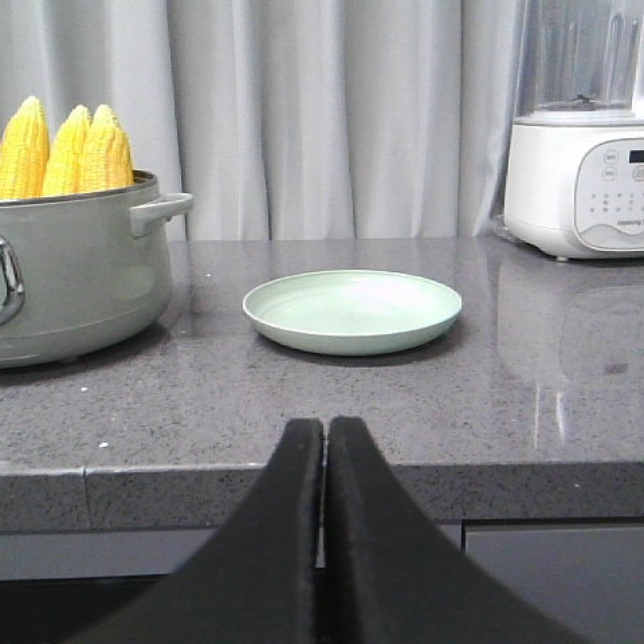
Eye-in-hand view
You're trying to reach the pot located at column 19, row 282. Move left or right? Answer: left
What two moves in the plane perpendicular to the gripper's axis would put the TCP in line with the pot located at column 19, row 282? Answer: 21 centimeters to the left; 9 centimeters down
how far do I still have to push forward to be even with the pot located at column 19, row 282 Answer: 35 centimeters
